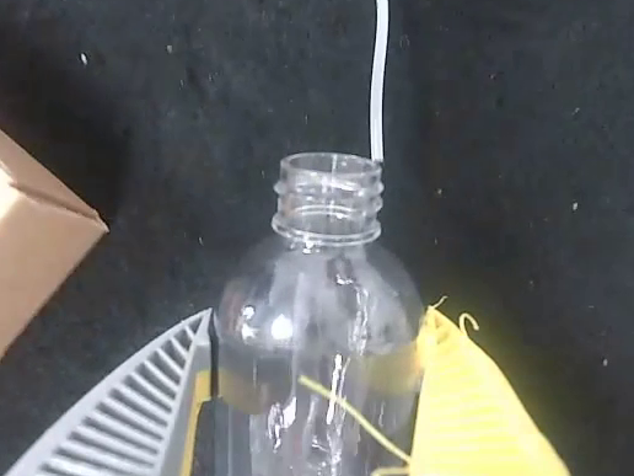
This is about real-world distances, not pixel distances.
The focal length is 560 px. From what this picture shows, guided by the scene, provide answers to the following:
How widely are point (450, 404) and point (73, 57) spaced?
6.88 inches

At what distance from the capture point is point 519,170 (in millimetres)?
181

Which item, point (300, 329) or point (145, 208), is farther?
point (145, 208)

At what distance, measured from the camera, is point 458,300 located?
0.572 ft

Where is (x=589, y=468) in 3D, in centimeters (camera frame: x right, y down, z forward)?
(7.9, 6.7, 16.6)

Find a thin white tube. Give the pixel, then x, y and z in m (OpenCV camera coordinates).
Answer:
(379,48), at (0.020, -0.063, 0.189)

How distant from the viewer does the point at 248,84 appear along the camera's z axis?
0.193 m

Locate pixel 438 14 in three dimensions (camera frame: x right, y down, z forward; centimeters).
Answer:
(4.0, -7.5, 19.3)

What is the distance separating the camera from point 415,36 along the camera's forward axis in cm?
19.2

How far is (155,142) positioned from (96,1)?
5.8 cm

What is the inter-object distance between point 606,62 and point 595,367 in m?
0.096

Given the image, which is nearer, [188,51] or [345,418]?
[345,418]

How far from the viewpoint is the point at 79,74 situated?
0.197 meters

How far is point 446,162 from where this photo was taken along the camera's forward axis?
0.182 metres

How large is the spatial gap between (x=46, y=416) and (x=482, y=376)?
14.0 cm

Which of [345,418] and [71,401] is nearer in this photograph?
[345,418]

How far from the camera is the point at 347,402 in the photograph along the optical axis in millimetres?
104

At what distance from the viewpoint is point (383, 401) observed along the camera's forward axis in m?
0.106
